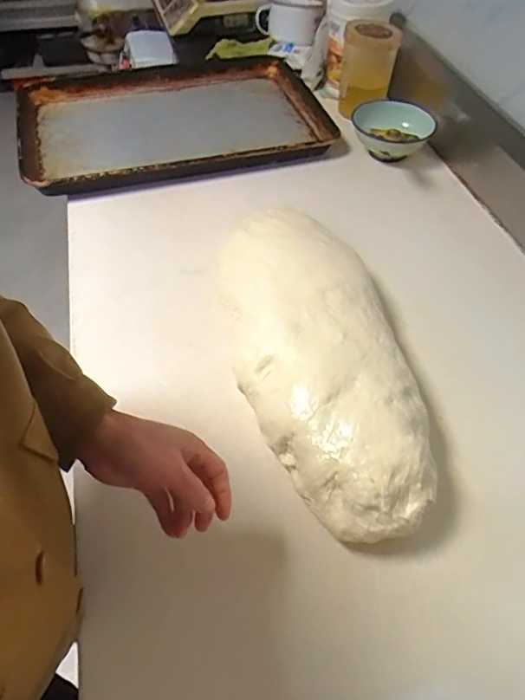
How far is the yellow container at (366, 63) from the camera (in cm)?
104.2
